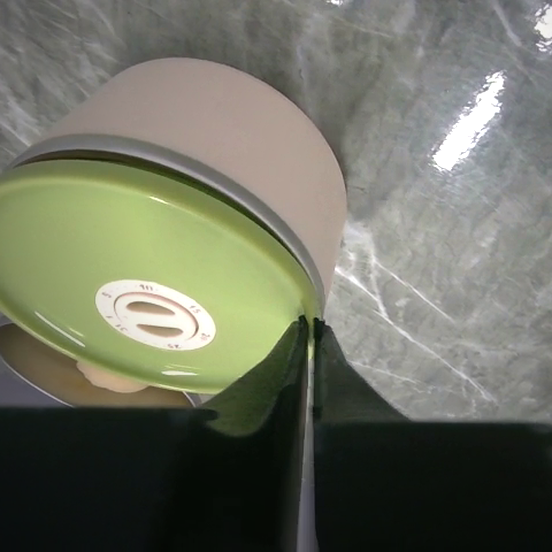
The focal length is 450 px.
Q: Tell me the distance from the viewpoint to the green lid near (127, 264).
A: Approx. 13.5 centimetres.
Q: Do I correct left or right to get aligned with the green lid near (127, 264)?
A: Left.
